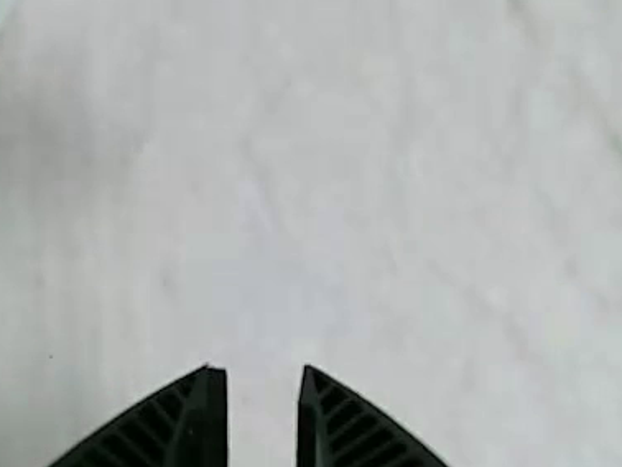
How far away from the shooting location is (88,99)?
177 millimetres

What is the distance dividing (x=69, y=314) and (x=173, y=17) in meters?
0.08

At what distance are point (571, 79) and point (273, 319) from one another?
0.09 m

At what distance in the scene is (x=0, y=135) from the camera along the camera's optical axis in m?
0.18

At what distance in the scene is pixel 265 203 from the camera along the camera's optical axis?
18.4 cm

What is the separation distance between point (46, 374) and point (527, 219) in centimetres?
13.0

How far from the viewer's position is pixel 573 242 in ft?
0.62

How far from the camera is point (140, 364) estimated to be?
0.19m

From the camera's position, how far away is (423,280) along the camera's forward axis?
18.9 cm

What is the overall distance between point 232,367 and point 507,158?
3.40 inches

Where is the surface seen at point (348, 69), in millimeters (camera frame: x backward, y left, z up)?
(-178, -8, 38)

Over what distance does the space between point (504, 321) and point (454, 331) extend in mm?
13

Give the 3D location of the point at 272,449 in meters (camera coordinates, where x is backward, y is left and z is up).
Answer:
(-0.199, 0.010, -0.059)

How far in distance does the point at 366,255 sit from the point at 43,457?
0.10 meters

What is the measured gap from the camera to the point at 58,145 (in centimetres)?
17.9

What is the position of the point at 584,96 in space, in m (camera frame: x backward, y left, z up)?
(-0.180, -0.063, 0.032)

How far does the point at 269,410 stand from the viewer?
0.644 feet

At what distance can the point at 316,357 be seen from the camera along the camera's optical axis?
19.3 cm
